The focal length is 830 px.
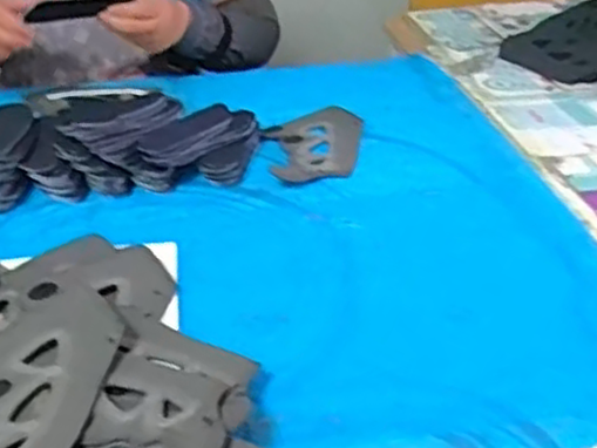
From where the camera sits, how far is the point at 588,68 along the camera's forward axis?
1169 mm

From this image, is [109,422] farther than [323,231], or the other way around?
[323,231]

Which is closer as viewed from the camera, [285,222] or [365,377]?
[365,377]

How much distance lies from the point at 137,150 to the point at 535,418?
511 millimetres

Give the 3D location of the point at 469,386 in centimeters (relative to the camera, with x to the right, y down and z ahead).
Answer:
(12.7, 12.1, 61.3)

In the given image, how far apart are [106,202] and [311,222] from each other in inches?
8.85

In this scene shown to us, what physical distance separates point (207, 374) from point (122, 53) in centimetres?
80.1

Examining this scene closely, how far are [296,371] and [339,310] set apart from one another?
84 mm

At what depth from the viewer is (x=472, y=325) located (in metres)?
0.671

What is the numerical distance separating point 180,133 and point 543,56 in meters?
0.586

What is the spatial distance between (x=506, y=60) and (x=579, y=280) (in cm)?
62.5

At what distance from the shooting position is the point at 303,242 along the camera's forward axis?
796 millimetres

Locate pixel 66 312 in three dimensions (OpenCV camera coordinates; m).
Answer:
(-0.178, 0.068, 0.635)

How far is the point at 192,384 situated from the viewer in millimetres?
582

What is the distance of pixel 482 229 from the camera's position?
2.605 feet

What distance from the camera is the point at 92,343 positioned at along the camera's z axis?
0.612 m

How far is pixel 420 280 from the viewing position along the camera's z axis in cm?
72.6

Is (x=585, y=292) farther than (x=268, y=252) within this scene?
No

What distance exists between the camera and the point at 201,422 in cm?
52.8

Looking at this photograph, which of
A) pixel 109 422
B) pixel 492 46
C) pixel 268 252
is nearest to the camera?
pixel 109 422

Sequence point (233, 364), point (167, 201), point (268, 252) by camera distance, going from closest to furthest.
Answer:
point (233, 364)
point (268, 252)
point (167, 201)

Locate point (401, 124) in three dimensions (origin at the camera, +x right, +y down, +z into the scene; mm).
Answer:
(128, -123, 1027)

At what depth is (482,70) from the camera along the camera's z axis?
121.5 cm
